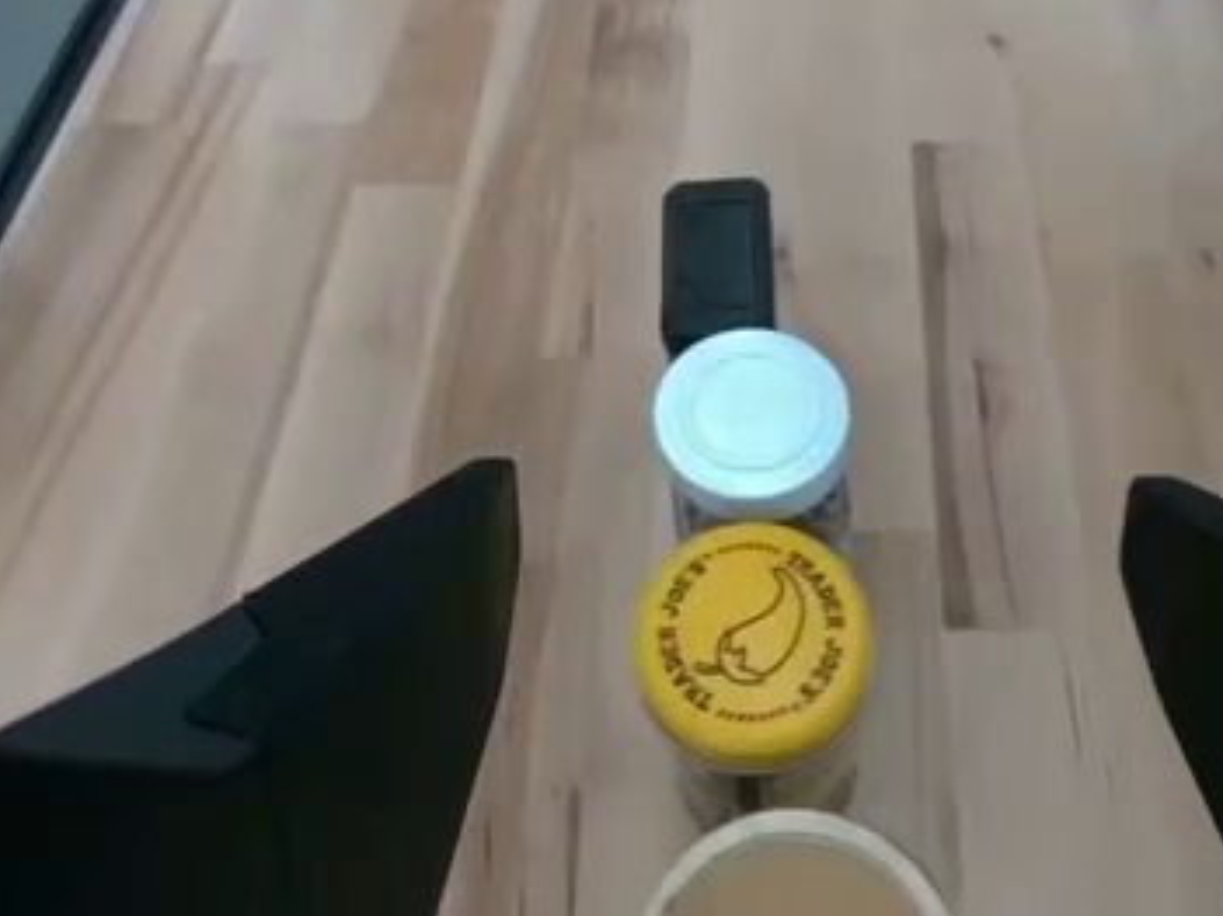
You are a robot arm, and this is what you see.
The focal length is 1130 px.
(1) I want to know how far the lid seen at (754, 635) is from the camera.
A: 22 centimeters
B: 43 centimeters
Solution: A
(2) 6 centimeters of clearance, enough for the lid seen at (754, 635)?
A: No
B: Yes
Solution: B
